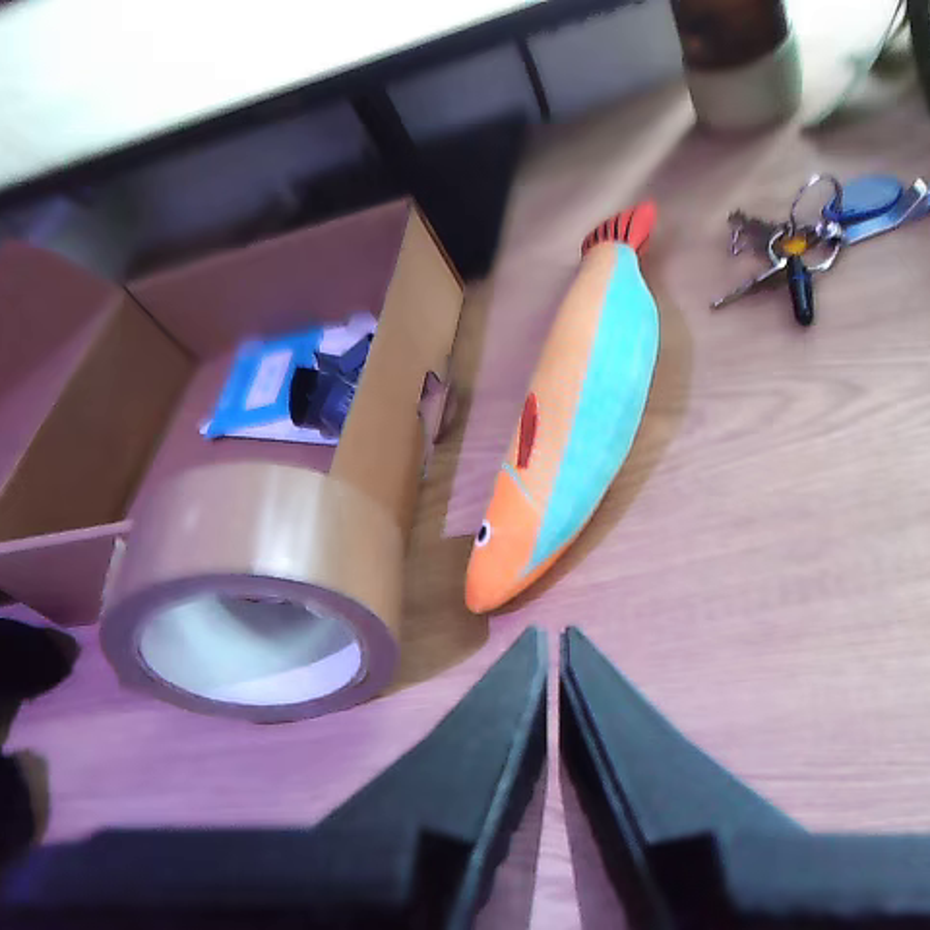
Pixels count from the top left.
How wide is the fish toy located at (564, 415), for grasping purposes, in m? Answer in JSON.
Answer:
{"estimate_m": 0.049}
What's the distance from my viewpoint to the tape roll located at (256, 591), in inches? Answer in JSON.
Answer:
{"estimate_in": 11.9}
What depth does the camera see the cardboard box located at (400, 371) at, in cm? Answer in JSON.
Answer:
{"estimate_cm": 42.8}
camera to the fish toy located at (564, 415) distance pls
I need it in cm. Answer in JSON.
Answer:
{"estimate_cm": 35.3}
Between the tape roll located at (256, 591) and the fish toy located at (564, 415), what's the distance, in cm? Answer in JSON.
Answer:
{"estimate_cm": 13.5}
